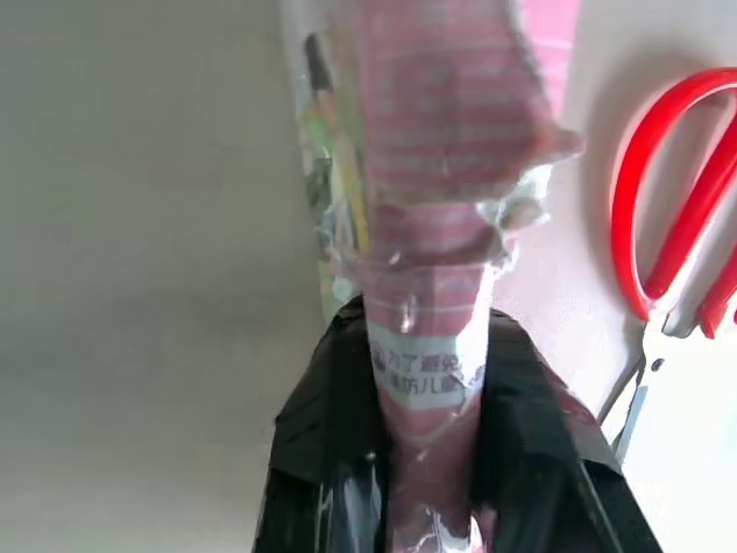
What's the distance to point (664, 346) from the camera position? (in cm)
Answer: 14.8 cm.
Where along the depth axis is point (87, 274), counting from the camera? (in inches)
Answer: 3.6 in.
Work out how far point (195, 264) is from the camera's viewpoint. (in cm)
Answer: 9.4 cm.
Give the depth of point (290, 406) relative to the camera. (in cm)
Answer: 6.1 cm.
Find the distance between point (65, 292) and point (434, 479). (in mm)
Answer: 80 mm.
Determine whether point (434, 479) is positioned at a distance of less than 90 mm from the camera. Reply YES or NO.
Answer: YES.
